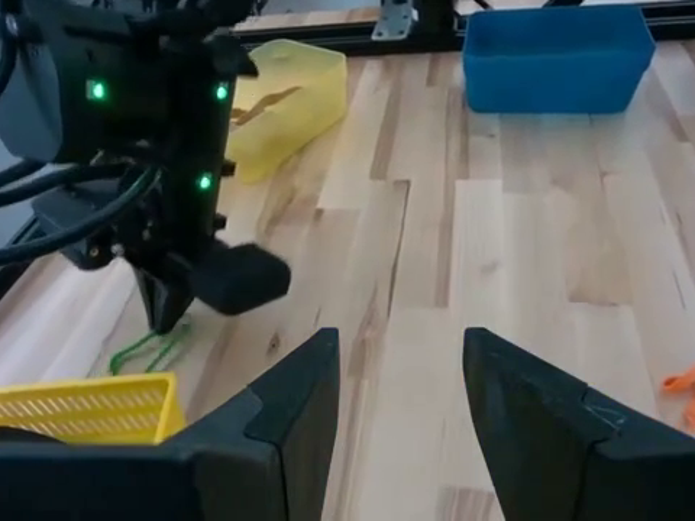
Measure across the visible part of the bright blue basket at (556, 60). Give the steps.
True span: about 17.9 cm
Edge pixels: (464, 60), (650, 60)
Span in pixels = 650 - 464 = 186 px
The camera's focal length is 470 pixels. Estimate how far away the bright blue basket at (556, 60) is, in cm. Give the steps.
Depth = focal length * true span / span in pixels = 470 * 17.9 / 186 = 45.2 cm
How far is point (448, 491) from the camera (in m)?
0.271
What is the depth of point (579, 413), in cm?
6.6
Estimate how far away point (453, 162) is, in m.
0.476
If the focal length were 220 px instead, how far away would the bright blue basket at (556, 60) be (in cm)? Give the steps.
Depth = focal length * true span / span in pixels = 220 * 17.9 / 186 = 21.2 cm
